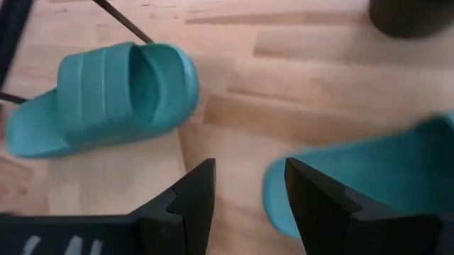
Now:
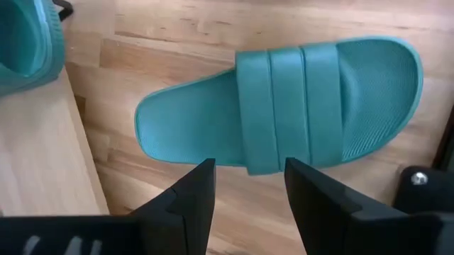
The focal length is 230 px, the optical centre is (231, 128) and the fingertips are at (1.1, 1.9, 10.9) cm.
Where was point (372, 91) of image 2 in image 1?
out of view
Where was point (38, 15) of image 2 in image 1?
[184, 66]
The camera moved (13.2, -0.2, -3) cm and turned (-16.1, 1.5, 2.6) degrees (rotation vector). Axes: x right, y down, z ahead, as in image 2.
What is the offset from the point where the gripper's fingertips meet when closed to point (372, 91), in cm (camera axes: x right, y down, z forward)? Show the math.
Same point in image 1: out of view, so can't triangulate
Depth ≈ 18.5 cm
Right of the camera ≈ 11.5 cm
Down from the camera ≈ -3.0 cm
From the fingertips = (right, down, depth) − fingertips = (11.5, -3.0, 18.5) − (1.1, 1.9, 10.9) = (10.4, -4.9, 7.6) cm
If I closed now, would that point be between the fingertips? no
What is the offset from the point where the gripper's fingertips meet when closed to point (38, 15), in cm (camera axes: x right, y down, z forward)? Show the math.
Same point in image 1: (184, 66)
Lens distortion: small
Without the rotation = (184, 66) rotated by (16.1, -1.5, -2.6) degrees = (166, -9)
Disparity in x = 166 − 38 = 128 px
Pixels from centre = 166 − 231 = -65 px
Depth = (focal length × move right − pixels from centre × move ahead) ÷ disparity = (230 × 13.2 − (-65) × (-3)) ÷ 128 = (3036 − 195) ÷ 128 = 2841 ÷ 128 = 22.2 cm
Right of the camera ≈ -18.9 cm
Down from the camera ≈ -11.1 cm
From the fingertips = (right, down, depth) − fingertips = (-18.9, -11.1, 22.2) − (1.1, 1.9, 10.9) = (-20.0, -13.0, 11.3) cm
If I closed now, would that point be between the fingertips? no
